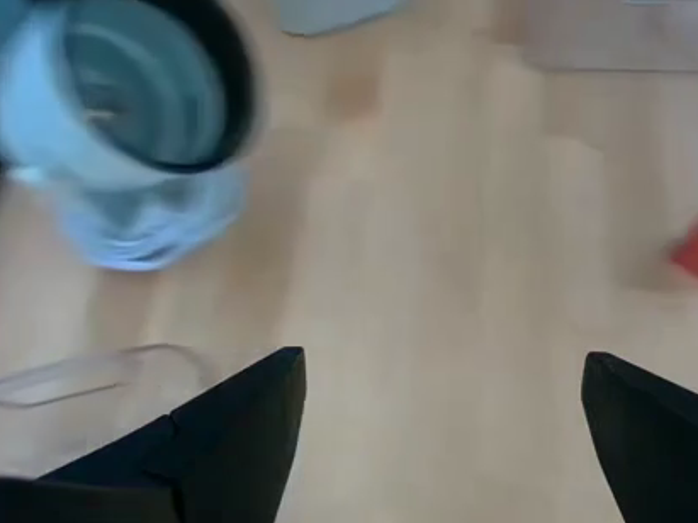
**Question:** the depth at the surface at (382,199)? Reply in plain English.
**Answer:** Approximately 429 mm.

**Question:** Estimate how far from the lens the surface at (433,245) is. Reply in plain English.
**Answer:** Roughly 410 mm from the viewpoint.

**Question:** Estimate how far from the lens the surface at (362,367) is. Reply in plain English.
**Answer:** 374 mm.

**Question:** How far does the surface at (649,184) lie from the point of view of this shot? Reply in plain English.
**Answer:** 420 mm, roughly.

**Question:** Estimate, in the real 3D scene, the distance from the surface at (433,245) to the surface at (445,503). Reply in plain English.
**Answer:** Estimated: 180 mm.

**Question:** Is the surface at (277,287) farther from the camera than the surface at (445,503)? (yes/no)
**Answer:** yes

